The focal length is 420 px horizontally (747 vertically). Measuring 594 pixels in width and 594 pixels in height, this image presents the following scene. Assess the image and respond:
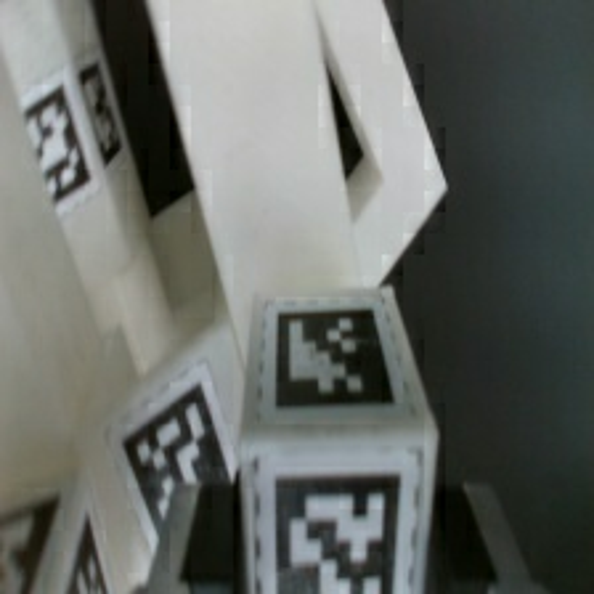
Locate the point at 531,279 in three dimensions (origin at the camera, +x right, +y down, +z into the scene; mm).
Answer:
(119, -4, 218)

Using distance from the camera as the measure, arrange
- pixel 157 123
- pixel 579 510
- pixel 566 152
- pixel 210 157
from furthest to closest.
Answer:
pixel 579 510 > pixel 566 152 > pixel 157 123 > pixel 210 157

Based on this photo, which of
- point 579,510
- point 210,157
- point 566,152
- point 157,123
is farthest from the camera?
point 579,510

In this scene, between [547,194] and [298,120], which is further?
[547,194]

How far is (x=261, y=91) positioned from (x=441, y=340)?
0.147 meters

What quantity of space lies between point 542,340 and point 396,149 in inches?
4.78

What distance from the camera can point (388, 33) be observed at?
0.154 metres

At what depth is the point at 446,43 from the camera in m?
0.186

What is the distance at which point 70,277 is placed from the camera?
14.2 centimetres

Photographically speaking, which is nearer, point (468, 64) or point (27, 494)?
point (27, 494)

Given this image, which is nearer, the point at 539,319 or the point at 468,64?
the point at 468,64

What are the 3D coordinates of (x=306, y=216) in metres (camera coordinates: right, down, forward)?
(0.001, -0.011, 0.112)

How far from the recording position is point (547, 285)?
8.66 inches

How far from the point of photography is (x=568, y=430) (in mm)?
243

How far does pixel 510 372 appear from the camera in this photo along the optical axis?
228mm

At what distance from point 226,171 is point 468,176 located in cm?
13.7

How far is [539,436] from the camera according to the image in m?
0.241

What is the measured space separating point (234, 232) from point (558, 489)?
0.235 meters

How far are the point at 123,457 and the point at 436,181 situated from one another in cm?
12.7

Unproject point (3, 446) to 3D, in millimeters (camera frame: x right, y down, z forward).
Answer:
(-83, 24, 116)

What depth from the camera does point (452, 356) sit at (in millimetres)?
221

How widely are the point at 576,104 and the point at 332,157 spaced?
0.157m

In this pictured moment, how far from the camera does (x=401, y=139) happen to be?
0.163 metres
